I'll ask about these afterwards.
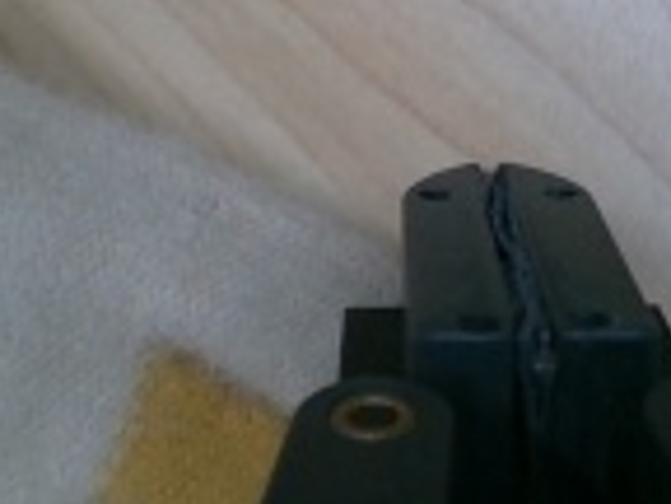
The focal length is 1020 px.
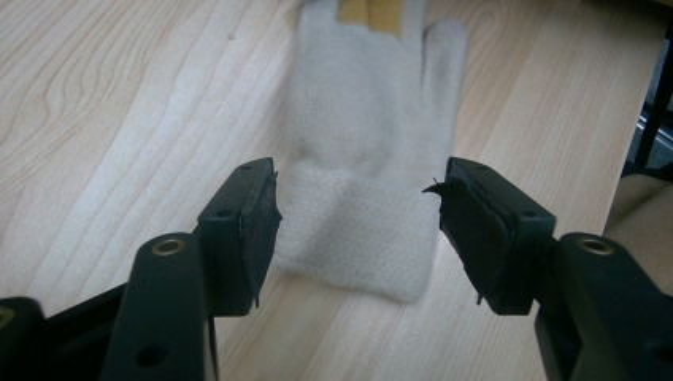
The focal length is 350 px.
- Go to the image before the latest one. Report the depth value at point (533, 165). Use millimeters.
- 118 mm.
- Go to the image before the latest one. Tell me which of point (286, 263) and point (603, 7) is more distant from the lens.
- Point (603, 7).
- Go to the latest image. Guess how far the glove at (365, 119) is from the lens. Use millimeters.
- 159 mm.
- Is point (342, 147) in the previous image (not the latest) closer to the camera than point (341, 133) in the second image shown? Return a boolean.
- True
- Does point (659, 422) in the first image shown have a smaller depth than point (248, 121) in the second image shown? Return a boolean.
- True
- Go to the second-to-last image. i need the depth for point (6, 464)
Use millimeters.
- 98 mm.
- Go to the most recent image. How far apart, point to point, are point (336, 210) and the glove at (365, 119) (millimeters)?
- 44 mm.
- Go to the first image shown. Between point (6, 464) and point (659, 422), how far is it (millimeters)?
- 61 mm.
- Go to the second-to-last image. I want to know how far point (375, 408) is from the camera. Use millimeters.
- 72 mm.
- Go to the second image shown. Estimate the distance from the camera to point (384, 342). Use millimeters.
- 160 mm.
